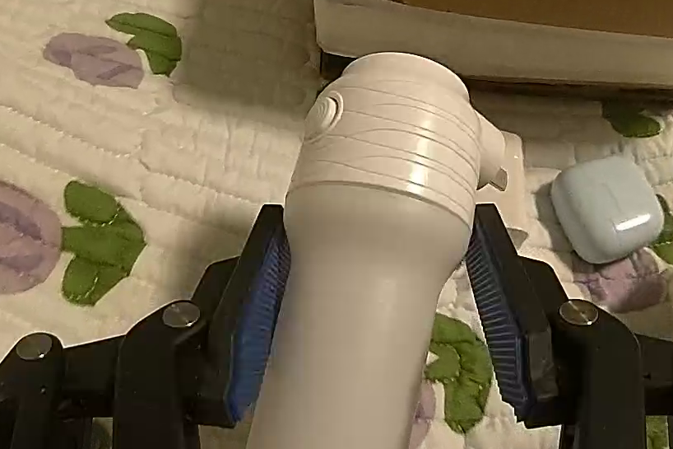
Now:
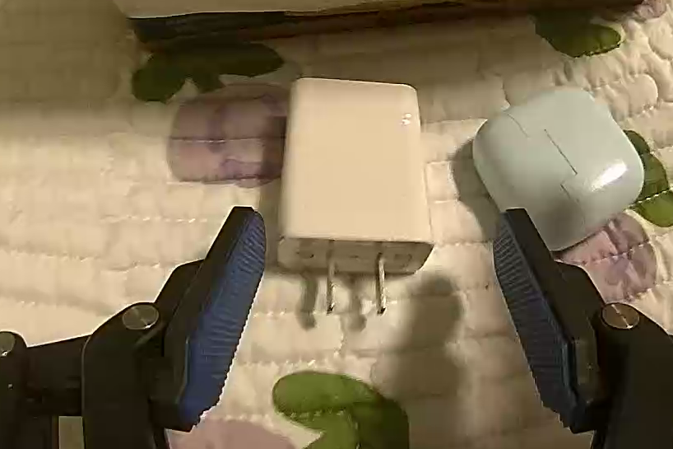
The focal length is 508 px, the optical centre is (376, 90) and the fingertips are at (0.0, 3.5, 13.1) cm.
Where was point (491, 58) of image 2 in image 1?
[569, 128]
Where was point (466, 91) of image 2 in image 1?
[548, 149]
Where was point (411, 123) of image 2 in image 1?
[518, 162]
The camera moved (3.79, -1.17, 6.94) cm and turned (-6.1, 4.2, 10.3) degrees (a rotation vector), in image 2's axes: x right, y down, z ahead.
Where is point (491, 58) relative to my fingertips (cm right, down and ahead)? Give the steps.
Match in image 1: (569, 128)
Lens distortion: too large to triangulate
Depth by eye ~ 18.0 cm
Right of the camera = (x - centre x) * depth / focal length = (491 - 376) * 18.0 / 508 = 4.1 cm
Down from the camera = (y - centre y) * depth / focal length = (58 - 90) * 18.0 / 508 = -1.1 cm
Offset = (right, down, depth) - fingertips = (4.1, -1.1, 18.0) - (0.0, 3.5, 13.1) = (4.1, -4.6, 4.9) cm
If I closed now, would that point be between the fingertips? no
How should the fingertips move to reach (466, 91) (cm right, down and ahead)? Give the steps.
Match in image 1: (548, 149)
Lens distortion: too large to triangulate
Depth by eye ~ 17.2 cm
Right of the camera = (x - centre x) * depth / focal length = (466 - 376) * 17.2 / 508 = 3.0 cm
Down from the camera = (y - centre y) * depth / focal length = (91 - 90) * 17.2 / 508 = 0.0 cm
Offset = (right, down, depth) - fingertips = (3.0, 0.0, 17.2) - (0.0, 3.5, 13.1) = (3.0, -3.5, 4.1) cm
If I closed now, would that point be between the fingertips? no
